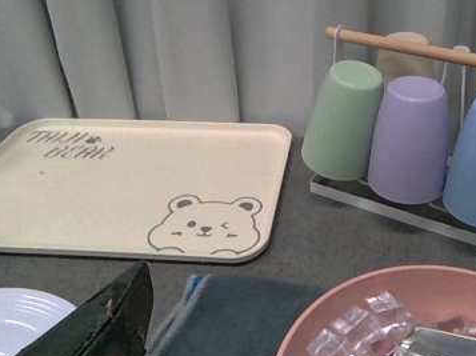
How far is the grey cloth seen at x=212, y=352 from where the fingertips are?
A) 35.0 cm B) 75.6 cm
A)
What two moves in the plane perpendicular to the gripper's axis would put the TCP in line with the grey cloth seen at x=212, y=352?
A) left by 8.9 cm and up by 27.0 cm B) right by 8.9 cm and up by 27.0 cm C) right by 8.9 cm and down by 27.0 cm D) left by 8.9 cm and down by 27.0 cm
D)
